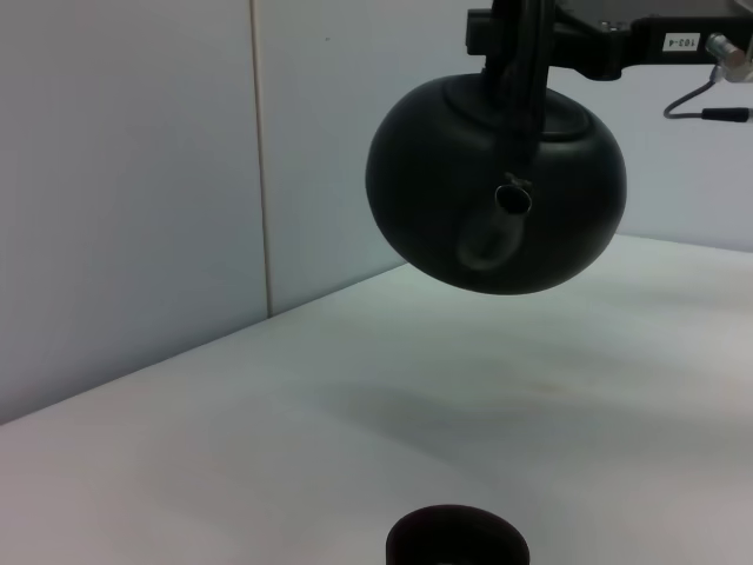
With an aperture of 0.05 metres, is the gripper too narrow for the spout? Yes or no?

no

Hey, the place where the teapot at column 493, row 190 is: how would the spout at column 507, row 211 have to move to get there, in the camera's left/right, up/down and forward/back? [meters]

0.006 metres left, 0.009 metres up and 0.001 metres back

